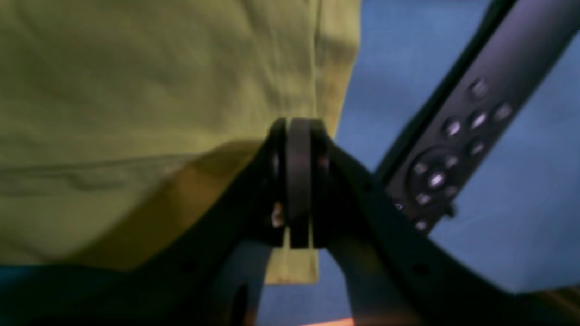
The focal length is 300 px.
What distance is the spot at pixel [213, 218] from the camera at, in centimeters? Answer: ~7.2 centimeters
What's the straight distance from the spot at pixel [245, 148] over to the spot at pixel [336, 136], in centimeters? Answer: ~4.3 centimeters
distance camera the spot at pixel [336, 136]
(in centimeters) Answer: ~14.0 centimeters
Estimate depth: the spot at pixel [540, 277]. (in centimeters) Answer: ~19.2 centimeters
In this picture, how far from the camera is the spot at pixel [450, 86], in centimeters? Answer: ~13.6 centimeters
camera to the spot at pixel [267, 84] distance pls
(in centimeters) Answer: ~12.5 centimeters
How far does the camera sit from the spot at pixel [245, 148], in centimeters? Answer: ~13.3 centimeters
